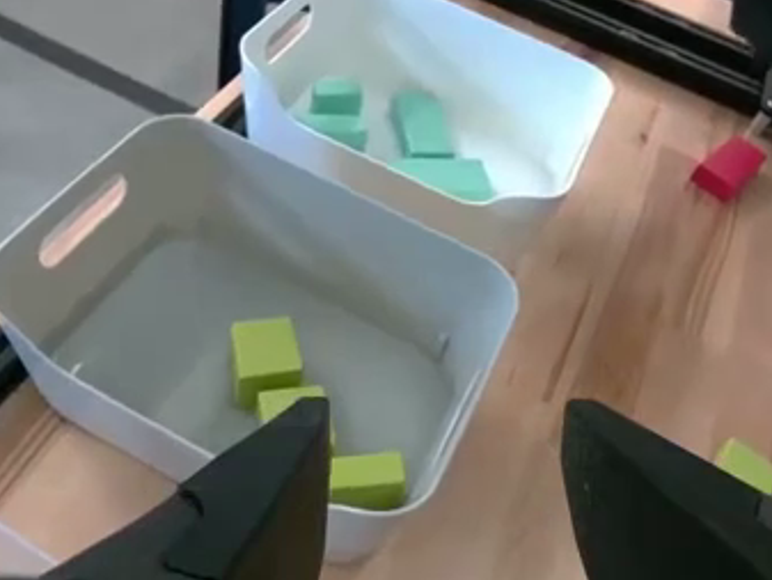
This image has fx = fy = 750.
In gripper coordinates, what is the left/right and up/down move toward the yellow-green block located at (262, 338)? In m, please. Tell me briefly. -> Shift 0.072m left and 0.079m down.
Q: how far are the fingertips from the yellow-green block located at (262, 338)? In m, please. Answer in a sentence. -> The straight-line distance between the gripper tips and the yellow-green block located at (262, 338) is 0.253m.
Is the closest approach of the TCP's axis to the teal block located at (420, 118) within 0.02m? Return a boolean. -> true
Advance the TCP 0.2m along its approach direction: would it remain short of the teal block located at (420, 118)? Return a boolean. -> true
